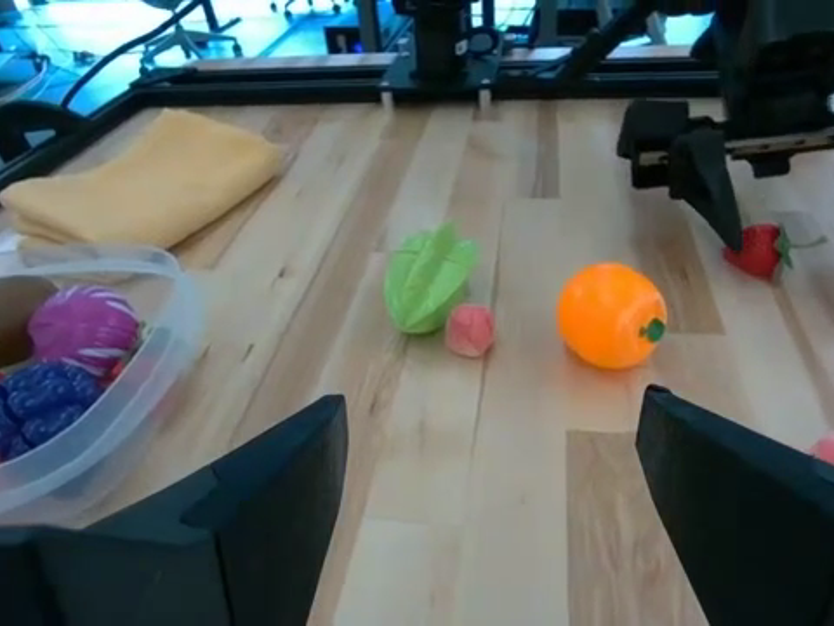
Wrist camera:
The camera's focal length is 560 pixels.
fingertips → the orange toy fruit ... 19 cm
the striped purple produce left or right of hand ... Left
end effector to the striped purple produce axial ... 17 cm
